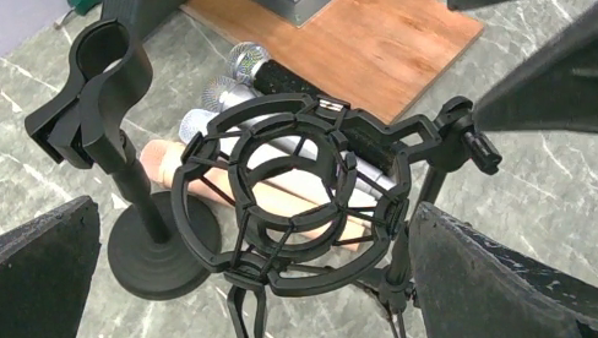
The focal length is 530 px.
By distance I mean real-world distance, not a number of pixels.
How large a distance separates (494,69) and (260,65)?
0.919 feet

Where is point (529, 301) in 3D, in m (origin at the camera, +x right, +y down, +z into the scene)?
(0.035, 0.020, 0.083)

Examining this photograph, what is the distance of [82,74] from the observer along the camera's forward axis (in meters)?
0.326

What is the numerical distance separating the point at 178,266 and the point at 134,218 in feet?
0.232

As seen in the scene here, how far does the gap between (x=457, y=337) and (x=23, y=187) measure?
54.9cm

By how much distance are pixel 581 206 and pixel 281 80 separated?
33.2 cm

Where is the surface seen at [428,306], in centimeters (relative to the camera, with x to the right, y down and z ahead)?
(3.2, 3.4, 13.3)

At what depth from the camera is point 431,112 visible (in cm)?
60.1

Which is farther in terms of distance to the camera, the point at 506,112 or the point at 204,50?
the point at 204,50

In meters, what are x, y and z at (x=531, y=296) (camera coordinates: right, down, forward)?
(0.036, 0.020, 0.085)

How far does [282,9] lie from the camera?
66.8 centimetres

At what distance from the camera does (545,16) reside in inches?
26.81

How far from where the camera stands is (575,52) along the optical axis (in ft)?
0.549

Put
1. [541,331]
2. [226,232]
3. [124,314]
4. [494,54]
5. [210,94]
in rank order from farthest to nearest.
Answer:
[494,54] > [210,94] > [226,232] > [124,314] > [541,331]

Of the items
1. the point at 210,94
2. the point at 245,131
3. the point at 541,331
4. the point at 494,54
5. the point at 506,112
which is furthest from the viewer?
the point at 494,54

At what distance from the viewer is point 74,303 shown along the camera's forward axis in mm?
129

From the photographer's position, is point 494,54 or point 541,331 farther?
point 494,54

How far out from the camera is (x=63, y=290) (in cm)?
12.2

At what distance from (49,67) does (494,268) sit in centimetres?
66.3

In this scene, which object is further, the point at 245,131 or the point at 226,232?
the point at 226,232

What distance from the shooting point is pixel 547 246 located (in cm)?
51.7

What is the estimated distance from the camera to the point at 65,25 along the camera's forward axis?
0.683 meters

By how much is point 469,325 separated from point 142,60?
297 millimetres
